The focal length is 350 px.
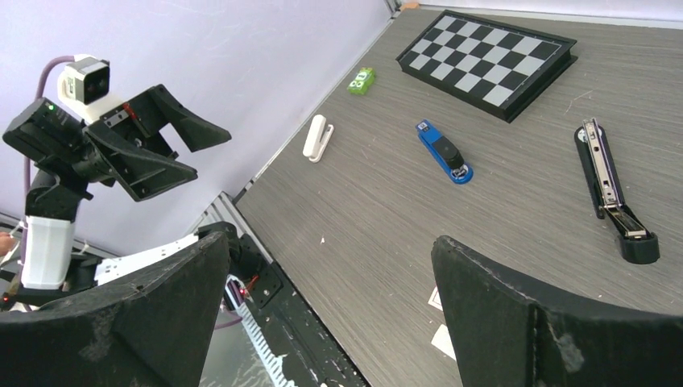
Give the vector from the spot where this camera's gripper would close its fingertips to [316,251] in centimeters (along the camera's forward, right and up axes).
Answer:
(54.0, -3.9, -8.9)

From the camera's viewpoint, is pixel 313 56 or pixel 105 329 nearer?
pixel 105 329

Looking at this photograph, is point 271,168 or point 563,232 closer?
point 563,232

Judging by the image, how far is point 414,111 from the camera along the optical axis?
2.398 feet

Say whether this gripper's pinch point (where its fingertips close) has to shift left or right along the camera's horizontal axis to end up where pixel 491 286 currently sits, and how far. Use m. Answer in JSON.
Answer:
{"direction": "right", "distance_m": 0.044}

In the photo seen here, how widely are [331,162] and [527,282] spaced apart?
715 millimetres

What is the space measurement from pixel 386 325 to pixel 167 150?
1.347 ft

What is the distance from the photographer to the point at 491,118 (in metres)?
0.619

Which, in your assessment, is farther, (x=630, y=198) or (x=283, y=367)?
(x=283, y=367)

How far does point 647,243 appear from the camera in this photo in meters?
0.312

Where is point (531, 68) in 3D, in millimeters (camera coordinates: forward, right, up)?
(578, 325, 217)

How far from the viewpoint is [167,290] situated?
3.69 inches

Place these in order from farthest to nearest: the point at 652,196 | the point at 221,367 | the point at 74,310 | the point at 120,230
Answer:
the point at 120,230, the point at 221,367, the point at 652,196, the point at 74,310

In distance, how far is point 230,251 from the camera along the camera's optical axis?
2.163 ft

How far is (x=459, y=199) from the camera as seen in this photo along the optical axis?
576mm

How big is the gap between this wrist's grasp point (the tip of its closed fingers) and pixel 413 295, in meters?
0.429

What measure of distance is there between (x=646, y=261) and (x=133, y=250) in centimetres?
102.6

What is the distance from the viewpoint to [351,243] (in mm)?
653

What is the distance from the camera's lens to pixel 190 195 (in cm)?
93.8

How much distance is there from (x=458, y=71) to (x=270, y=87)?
0.488 meters

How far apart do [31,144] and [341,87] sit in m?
0.670

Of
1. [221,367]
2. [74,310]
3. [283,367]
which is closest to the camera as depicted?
[74,310]

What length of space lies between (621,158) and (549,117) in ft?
0.407

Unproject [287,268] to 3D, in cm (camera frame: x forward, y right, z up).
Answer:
(71.2, -10.2, -14.3)

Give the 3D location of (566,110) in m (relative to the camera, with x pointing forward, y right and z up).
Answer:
(0.549, 0.365, 0.138)

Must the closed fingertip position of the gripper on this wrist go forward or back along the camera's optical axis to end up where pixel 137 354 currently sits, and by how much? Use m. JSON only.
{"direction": "back", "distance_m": 0.070}

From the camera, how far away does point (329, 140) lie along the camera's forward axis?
0.833 m
